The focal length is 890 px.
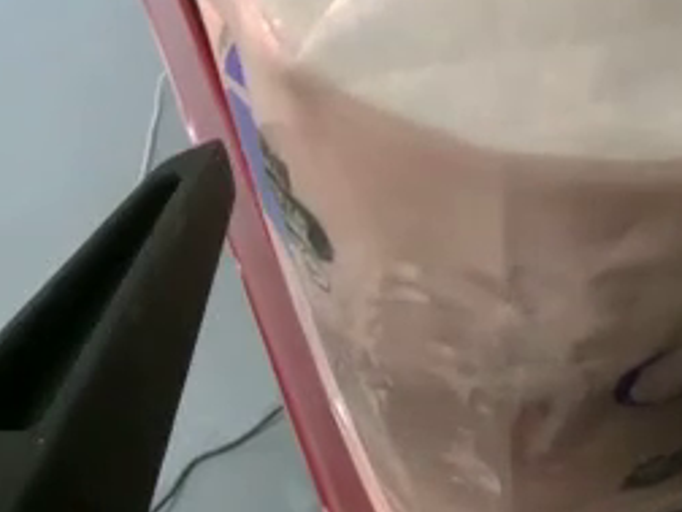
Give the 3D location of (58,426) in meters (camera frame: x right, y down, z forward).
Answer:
(-0.024, 0.015, 0.085)

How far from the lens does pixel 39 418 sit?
9.0 cm

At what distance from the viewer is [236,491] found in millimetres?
1228

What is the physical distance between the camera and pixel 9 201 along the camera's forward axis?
1515 millimetres

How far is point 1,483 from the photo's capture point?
80mm

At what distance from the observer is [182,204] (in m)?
0.113

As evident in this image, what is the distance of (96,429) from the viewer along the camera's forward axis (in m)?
0.091

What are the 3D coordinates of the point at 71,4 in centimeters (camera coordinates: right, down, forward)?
(-48.4, -46.6, 171.3)

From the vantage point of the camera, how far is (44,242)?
1.464 meters

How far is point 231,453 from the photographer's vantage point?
1256 mm

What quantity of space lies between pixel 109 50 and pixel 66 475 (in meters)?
1.647

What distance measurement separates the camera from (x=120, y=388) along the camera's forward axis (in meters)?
0.096

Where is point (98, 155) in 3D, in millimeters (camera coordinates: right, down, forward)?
(-385, -166, 1530)
